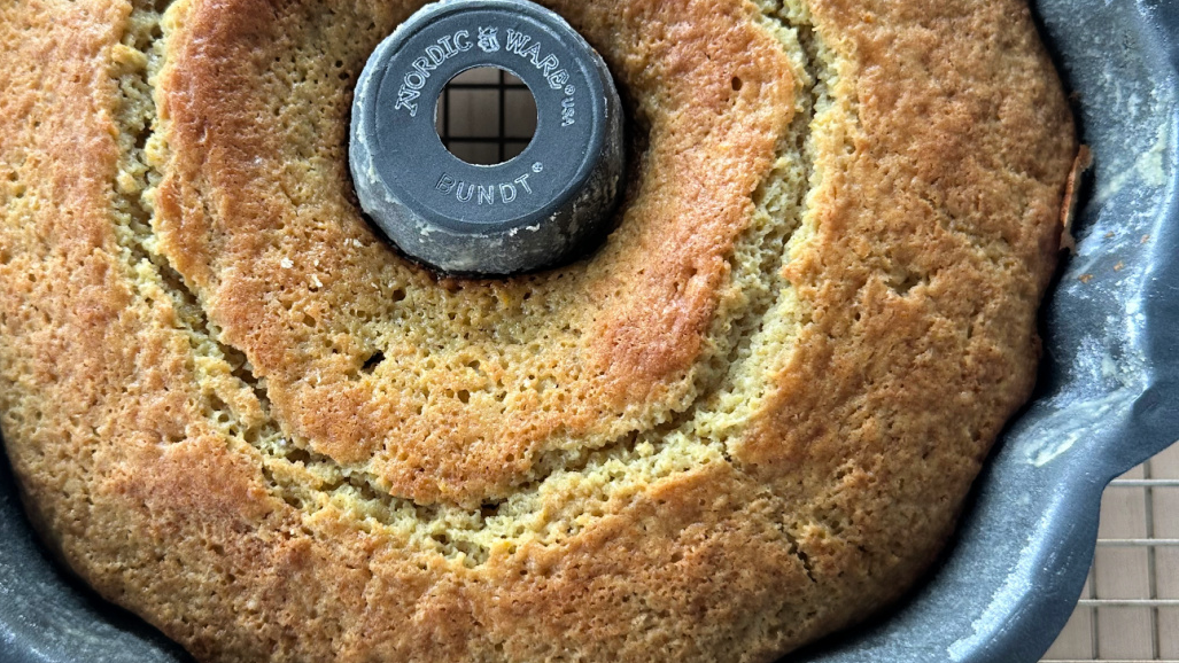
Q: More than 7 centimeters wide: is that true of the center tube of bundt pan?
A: Nope
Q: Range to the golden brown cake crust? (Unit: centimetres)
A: ~31.7 centimeters
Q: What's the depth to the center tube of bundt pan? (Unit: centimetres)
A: ~30.9 centimeters
